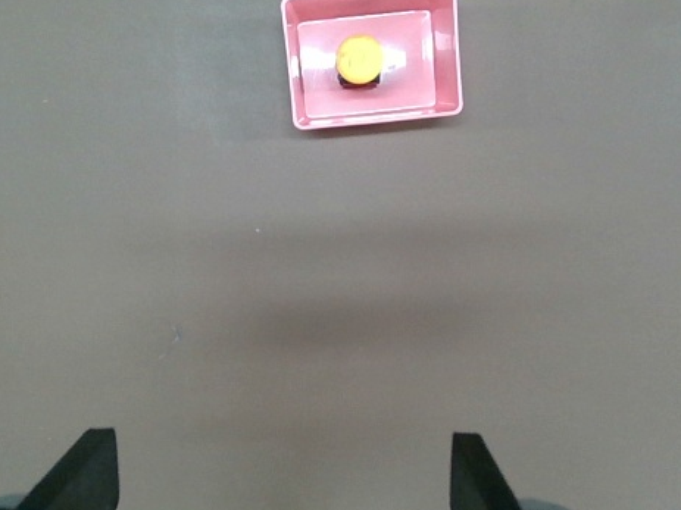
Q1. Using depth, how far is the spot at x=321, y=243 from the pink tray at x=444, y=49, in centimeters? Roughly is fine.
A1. 22

